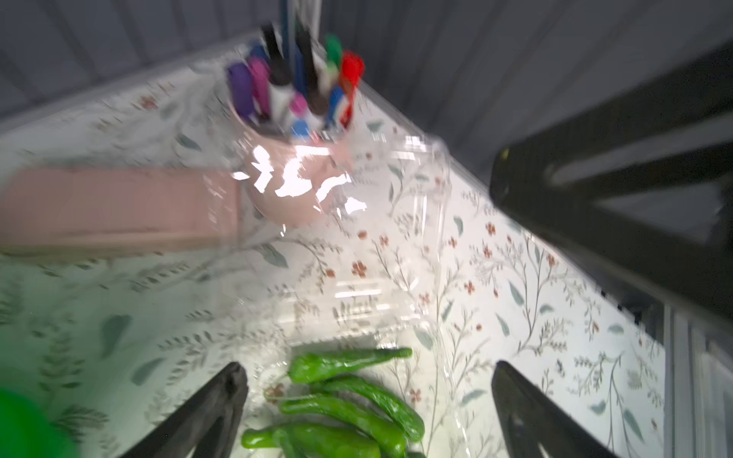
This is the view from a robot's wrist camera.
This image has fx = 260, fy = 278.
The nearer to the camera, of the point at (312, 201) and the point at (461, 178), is the point at (312, 201).
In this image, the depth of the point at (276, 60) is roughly 16.3 centimeters.
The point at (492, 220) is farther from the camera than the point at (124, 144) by 9.9 centimeters.
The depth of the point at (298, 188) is 22.0 centimeters.
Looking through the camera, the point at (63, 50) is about 26.4 centimeters away.
